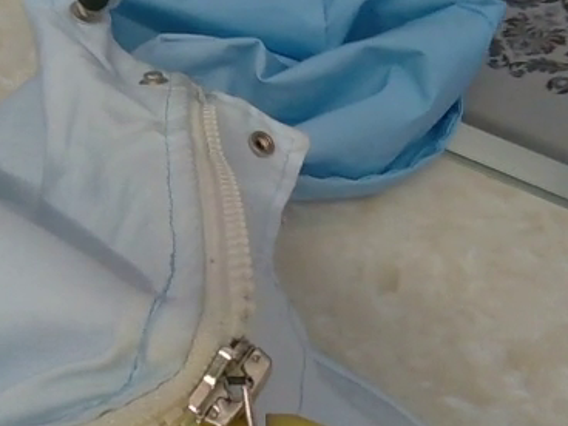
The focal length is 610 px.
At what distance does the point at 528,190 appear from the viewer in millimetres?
365

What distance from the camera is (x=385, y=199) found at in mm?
355

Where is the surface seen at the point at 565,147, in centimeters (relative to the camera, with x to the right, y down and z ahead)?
(17.5, -4.1, 38.2)

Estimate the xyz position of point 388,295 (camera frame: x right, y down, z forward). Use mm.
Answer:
(57, 46, 338)

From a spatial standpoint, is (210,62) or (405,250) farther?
(405,250)

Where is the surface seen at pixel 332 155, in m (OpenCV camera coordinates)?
(0.023, -0.027, 0.290)

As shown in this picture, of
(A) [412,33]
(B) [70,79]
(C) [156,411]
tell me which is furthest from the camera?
(A) [412,33]

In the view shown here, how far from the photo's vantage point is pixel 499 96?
36.5 cm

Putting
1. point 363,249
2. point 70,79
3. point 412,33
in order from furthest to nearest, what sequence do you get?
1. point 363,249
2. point 412,33
3. point 70,79

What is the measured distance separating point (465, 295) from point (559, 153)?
0.398ft

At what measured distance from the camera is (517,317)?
13.42 inches

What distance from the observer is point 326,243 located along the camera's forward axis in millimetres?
344

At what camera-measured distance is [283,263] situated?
1.108 feet

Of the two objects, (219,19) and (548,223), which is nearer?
(219,19)

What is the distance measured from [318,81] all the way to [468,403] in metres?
0.186

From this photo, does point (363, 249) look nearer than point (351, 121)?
No

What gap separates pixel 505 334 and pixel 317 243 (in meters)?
0.115

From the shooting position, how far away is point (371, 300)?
1.103 feet

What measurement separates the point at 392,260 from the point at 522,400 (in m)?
0.101

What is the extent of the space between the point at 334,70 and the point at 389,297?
0.429ft

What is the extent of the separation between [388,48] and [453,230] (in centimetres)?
12.5

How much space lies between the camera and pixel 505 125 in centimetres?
38.6

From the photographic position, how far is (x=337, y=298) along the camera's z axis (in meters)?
0.334
